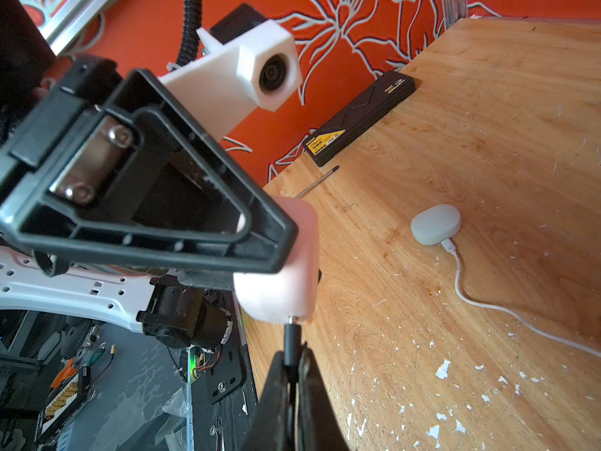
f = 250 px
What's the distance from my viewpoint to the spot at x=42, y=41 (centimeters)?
12.1 centimeters.
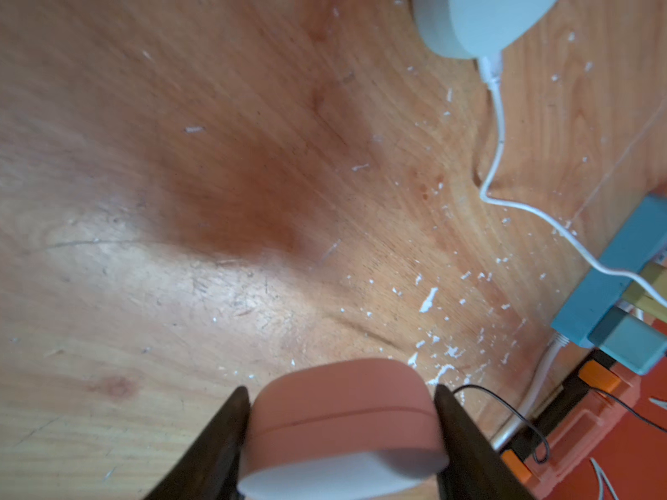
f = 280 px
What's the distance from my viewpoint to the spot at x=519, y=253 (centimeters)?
21.7 centimeters.
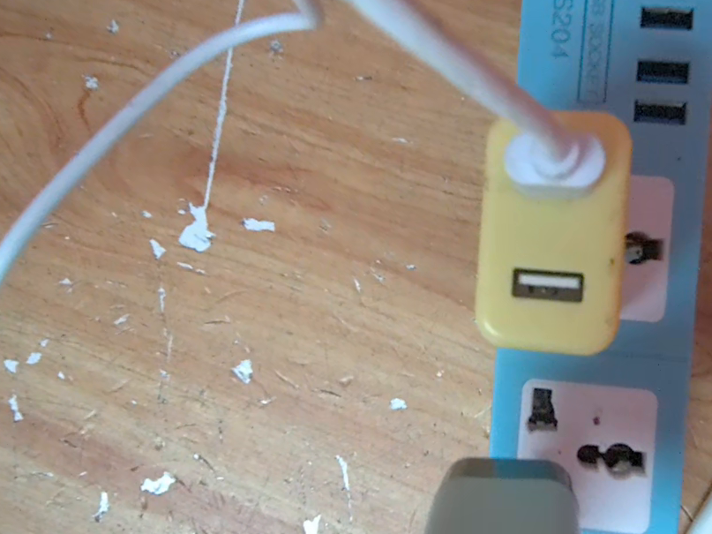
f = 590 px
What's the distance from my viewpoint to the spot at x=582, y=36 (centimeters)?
14.2 centimeters.
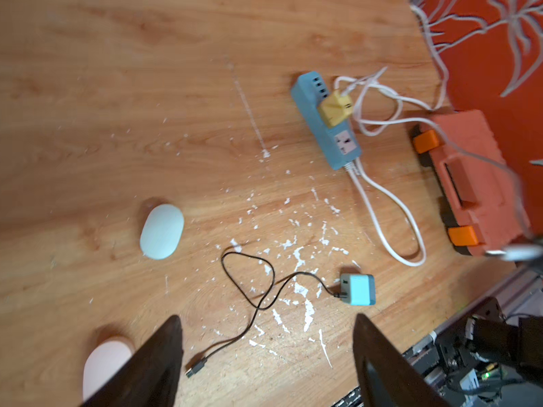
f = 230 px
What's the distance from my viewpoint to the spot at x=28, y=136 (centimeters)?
24.6 centimeters.
